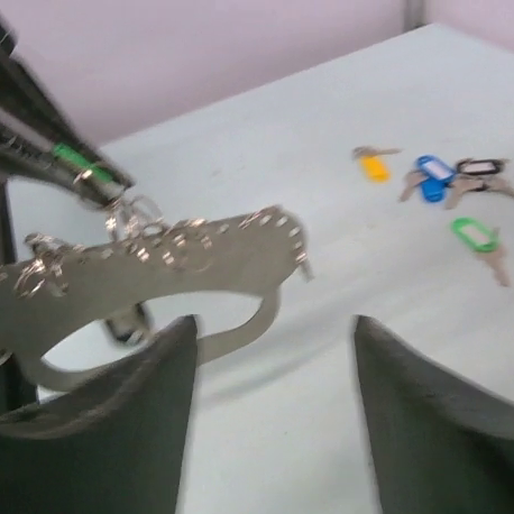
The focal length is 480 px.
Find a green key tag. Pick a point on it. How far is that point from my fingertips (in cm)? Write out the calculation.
Where the fingertips would meet: at (276, 326), depth ≈ 14.9 cm
Green key tag: at (477, 236), depth ≈ 43.4 cm
Ahead = object depth − fingertip depth = 43.4 − 14.9 = 28.5 cm
Right of the fingertips ≈ 18.0 cm
Down from the fingertips ≈ -4.9 cm
Distance = √(ahead² + right² + down²) = √(28.5² + 18.0² + (-4.9)²) = 34.1 cm
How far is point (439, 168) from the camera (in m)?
0.501
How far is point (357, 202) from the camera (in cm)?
49.5
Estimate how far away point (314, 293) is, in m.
0.419
